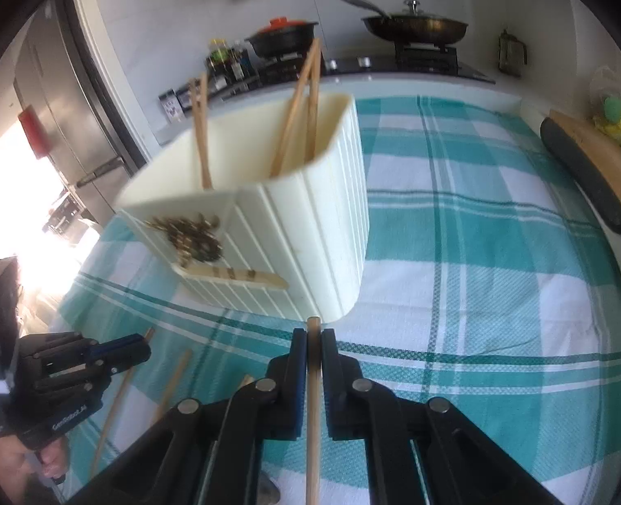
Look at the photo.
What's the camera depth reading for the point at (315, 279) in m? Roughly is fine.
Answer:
The point at (315, 279) sits about 0.14 metres away.
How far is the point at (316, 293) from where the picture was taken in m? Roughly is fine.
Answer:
Approximately 0.15 metres.
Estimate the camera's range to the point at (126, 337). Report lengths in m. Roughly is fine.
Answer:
It's about 0.16 metres away.
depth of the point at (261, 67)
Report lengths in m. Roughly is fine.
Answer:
I'd estimate 0.66 metres.
